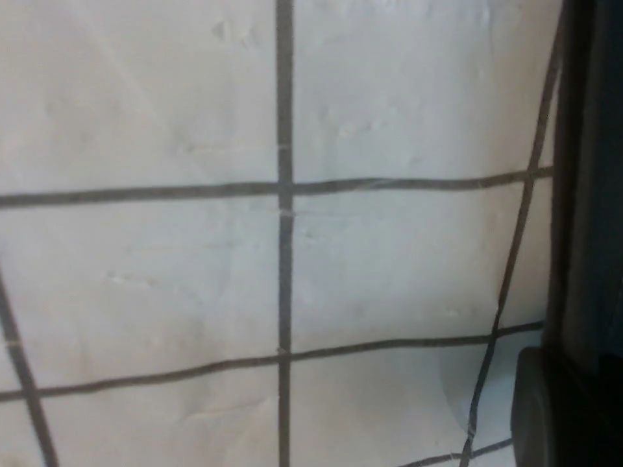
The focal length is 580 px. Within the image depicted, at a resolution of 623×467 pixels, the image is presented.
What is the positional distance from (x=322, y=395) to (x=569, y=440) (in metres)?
0.060

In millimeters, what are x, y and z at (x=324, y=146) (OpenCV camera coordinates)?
(2, -15, 102)

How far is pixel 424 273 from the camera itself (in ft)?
0.399

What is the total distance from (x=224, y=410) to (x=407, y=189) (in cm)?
6.2

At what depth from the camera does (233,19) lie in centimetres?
8.8

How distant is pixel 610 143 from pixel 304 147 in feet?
0.188

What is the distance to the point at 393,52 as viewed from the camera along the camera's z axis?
0.096 metres

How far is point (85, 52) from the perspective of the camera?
87 millimetres

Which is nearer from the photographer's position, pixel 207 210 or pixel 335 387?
pixel 207 210

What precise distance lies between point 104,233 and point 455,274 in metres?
0.070

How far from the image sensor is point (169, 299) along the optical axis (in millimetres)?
111

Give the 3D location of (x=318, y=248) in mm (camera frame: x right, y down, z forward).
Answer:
(1, 3, 113)

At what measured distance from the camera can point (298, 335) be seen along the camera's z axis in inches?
4.82

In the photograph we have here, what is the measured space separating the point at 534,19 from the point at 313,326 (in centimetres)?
7.1

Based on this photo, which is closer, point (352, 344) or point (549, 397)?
point (549, 397)

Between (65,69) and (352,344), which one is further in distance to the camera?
(352,344)

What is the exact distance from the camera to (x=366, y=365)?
13.1 centimetres

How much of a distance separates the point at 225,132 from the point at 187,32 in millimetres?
16

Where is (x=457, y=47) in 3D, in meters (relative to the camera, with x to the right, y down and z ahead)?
(0.024, -0.031, 0.098)

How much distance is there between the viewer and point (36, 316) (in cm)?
10.7

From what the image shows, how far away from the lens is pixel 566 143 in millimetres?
107
